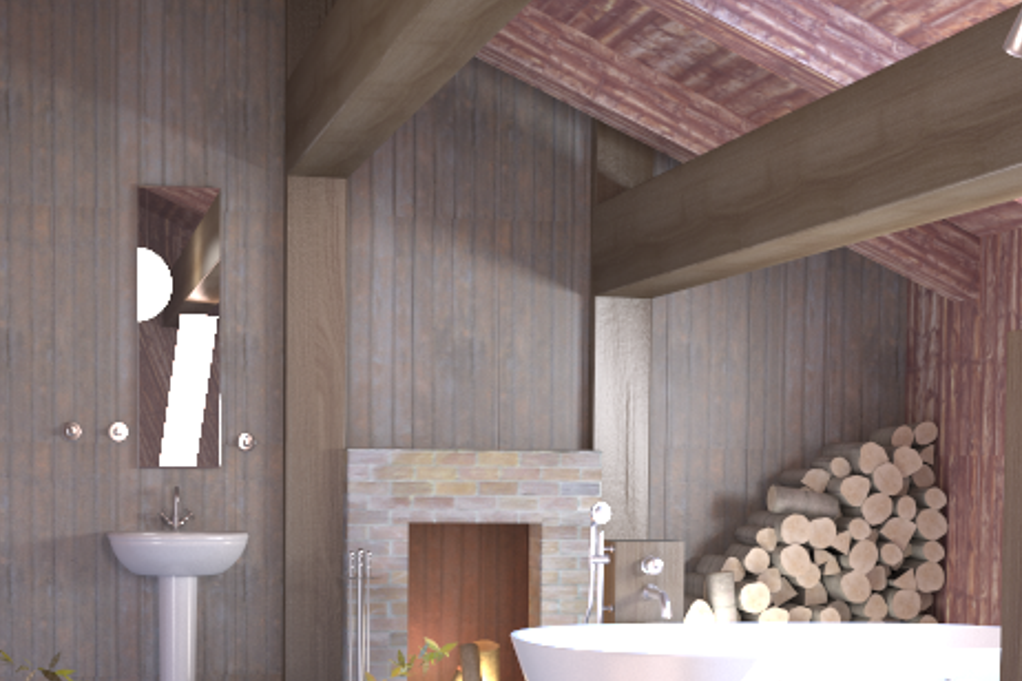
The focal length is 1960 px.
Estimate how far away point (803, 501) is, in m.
8.511
